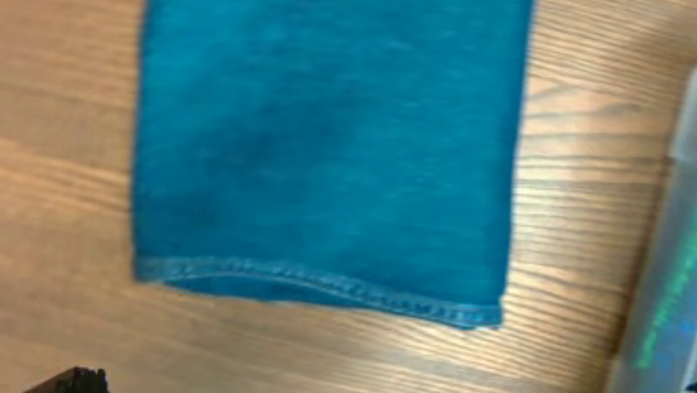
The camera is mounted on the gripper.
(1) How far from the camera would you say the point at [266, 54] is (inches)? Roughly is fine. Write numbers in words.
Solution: thirteen inches
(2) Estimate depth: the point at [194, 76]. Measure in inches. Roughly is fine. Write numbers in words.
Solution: thirteen inches
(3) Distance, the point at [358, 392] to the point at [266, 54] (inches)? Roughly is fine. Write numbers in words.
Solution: eight inches
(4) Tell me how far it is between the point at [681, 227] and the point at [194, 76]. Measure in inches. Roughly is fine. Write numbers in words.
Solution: twelve inches
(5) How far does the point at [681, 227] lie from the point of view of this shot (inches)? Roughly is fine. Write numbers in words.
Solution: fourteen inches
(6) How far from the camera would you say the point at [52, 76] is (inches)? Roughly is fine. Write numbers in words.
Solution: fifteen inches
